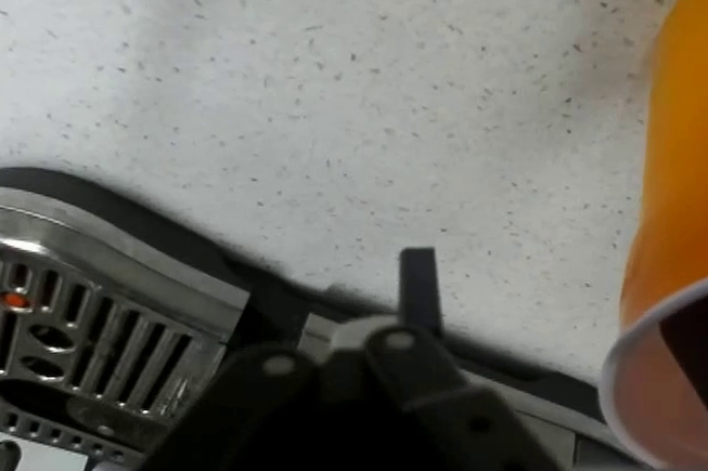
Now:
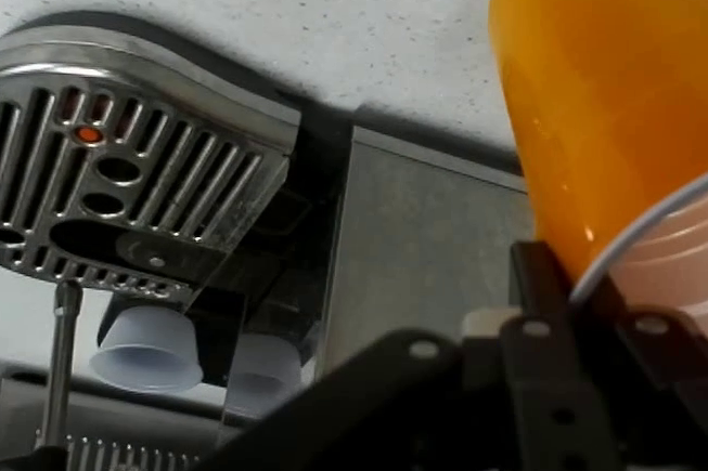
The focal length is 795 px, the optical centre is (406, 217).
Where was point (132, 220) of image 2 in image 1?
[75, 386]
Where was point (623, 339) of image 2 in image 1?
on the gripper
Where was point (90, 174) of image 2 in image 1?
[24, 338]
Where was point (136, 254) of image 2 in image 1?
[85, 419]
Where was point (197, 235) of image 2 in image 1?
[145, 408]
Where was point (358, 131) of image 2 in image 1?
[312, 320]
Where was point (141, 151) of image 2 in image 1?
[70, 321]
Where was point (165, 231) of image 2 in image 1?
[110, 400]
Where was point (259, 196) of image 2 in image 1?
[198, 378]
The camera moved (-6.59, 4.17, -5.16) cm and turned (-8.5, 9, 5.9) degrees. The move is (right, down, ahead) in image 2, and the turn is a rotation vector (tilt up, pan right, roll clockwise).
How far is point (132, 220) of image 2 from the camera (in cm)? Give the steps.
Match in image 1: (75, 386)
Lens distortion: small
Corrected for the turn = (75, 386) rotated by (8.5, -9, -5.9) degrees = (-58, 316)
Shift in x = -58 - 132 = -190 px
Pixels from centre = -58 - 406 = -464 px
Depth = (focal length * move right - pixels from centre * move ahead) / shift = (795 * (-6.59) - (-464) * (-5.16)) / (-190) = (-5239.05 - 2394.24) / (-190) = -7633.29 / (-190) = 40.2 cm
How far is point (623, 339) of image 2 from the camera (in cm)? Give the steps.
Match in image 1: it moves with the camera, so can't triangulate
Depth by eye ≈ 12.6 cm
